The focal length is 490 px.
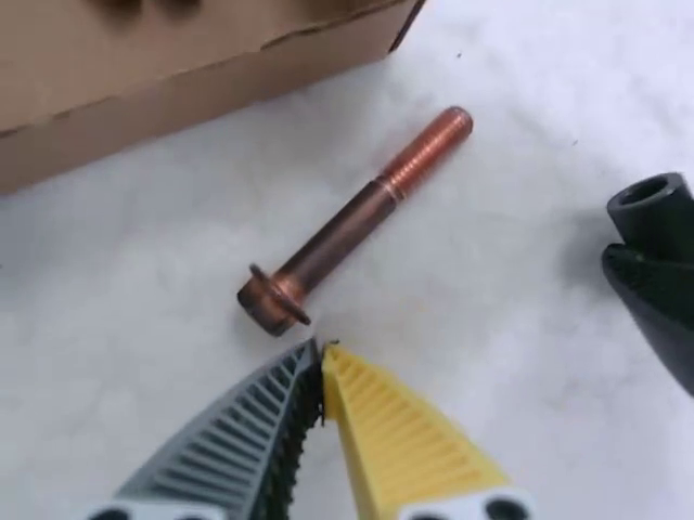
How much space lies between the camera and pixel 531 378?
6.14 inches

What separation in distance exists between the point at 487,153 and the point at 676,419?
0.11m

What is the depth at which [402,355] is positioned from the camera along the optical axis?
15.2cm

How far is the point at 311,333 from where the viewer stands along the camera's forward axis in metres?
0.15

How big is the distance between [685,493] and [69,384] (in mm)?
197

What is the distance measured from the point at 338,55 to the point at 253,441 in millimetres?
103

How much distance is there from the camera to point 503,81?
0.15m

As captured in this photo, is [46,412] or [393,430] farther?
[46,412]

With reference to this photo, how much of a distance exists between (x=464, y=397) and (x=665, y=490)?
2.94 inches

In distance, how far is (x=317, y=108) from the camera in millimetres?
148

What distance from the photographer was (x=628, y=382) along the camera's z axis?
0.16 m

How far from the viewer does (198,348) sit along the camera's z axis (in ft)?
0.48

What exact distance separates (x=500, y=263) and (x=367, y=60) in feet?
0.24

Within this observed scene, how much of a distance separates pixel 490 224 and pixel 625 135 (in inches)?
2.08

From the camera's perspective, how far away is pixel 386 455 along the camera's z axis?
0.09m

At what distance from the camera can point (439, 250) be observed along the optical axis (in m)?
0.15

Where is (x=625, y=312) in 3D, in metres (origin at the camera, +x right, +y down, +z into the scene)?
(0.089, 0.016, 0.157)

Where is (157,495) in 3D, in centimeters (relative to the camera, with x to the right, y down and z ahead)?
(-3.1, 3.8, 8.0)

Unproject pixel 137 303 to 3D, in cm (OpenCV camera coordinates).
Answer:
(-6.2, 1.2, 14.4)

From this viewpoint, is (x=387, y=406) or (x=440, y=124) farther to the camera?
(x=440, y=124)

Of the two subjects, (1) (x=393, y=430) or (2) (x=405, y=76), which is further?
(2) (x=405, y=76)
